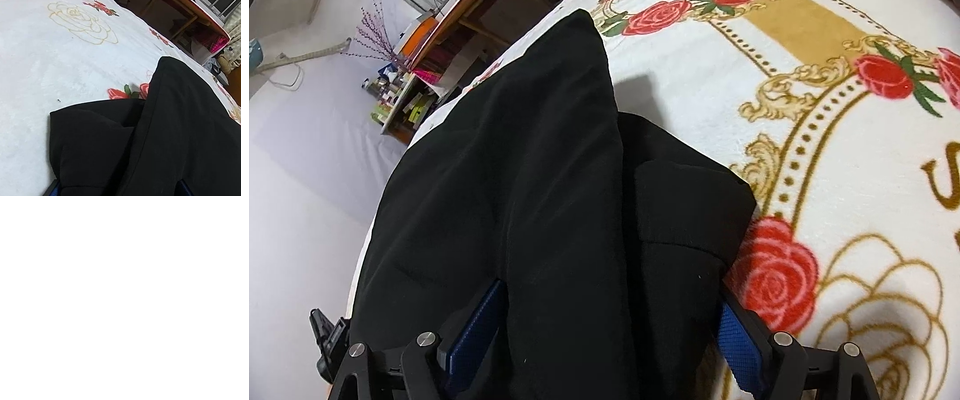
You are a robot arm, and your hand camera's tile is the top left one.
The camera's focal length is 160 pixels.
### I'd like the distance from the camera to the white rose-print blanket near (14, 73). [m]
0.139 m

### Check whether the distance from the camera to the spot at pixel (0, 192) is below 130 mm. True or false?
True

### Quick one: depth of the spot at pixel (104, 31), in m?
0.357 m

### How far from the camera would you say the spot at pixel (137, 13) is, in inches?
52.5 in

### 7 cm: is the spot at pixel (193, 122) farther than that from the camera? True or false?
True

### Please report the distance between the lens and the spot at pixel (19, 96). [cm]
12.6 cm

